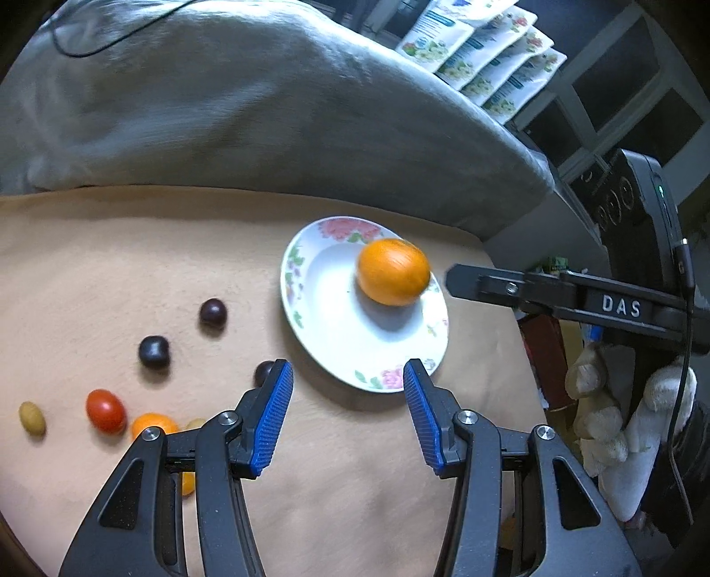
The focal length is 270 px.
deeper object, the surface at (x=561, y=405) vs the surface at (x=452, y=162): surface at (x=561, y=405)
Distance (the surface at (x=360, y=205), the surface at (x=322, y=489)) (inches): 11.8
the surface at (x=322, y=489) range from camera (inches): 6.8
farther one between the surface at (x=360, y=205) and the surface at (x=125, y=270): surface at (x=360, y=205)
